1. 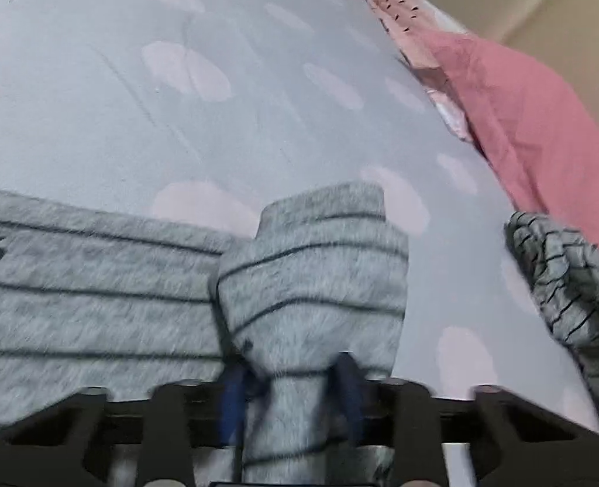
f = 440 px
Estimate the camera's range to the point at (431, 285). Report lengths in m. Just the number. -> 0.29
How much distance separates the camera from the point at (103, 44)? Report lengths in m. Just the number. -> 0.25
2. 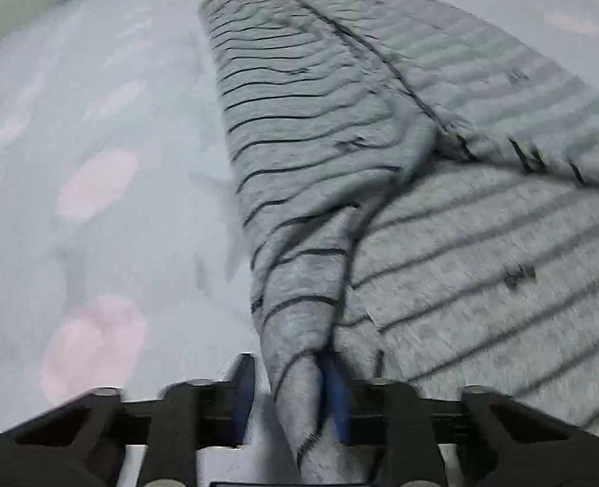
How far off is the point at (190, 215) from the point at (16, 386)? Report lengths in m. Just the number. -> 0.15
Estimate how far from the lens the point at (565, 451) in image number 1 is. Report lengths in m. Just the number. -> 0.06
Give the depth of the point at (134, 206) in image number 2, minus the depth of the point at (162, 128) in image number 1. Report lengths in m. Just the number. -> 0.05
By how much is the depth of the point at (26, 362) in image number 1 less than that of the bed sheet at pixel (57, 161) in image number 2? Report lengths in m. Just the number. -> 0.24
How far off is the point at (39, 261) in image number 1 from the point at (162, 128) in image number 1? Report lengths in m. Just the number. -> 0.12
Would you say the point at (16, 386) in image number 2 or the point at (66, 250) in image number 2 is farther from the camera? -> point at (66, 250) in image number 2
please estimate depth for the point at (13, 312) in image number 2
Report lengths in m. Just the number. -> 0.24
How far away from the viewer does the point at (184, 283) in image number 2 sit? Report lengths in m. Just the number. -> 0.23
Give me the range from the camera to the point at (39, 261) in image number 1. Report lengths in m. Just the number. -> 0.14
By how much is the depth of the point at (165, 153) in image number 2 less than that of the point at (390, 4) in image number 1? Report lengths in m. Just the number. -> 0.52
